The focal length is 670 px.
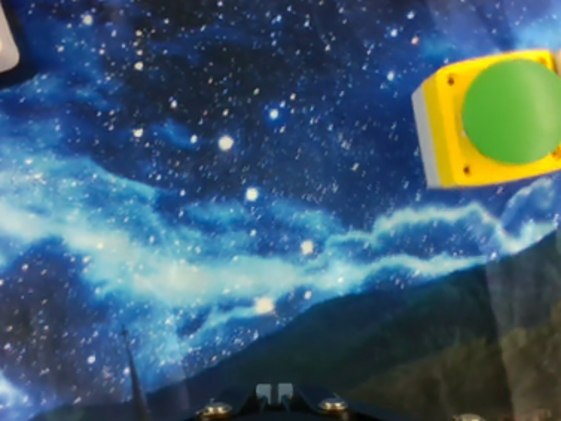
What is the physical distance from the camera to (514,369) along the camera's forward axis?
45.8 cm

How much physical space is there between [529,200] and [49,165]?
0.323m

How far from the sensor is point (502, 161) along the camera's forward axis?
14.86 inches

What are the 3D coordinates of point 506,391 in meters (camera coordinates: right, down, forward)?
(0.154, 0.124, 0.457)

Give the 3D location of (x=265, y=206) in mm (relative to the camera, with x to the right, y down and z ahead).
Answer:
(-10, -3, 452)

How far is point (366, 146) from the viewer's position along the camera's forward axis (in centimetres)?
45.6

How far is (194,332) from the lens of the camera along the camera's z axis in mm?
449

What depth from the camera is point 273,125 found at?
17.83 inches

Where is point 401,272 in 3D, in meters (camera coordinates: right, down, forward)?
(0.082, 0.042, 0.455)

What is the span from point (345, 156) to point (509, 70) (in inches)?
4.81

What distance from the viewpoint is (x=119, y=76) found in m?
0.449

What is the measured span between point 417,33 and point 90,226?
0.838ft

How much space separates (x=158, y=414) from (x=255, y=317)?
0.300 ft

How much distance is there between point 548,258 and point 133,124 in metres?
0.295

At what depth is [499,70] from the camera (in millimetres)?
375

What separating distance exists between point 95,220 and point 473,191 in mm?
255

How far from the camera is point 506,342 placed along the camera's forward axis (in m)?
0.458

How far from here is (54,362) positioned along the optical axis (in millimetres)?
446
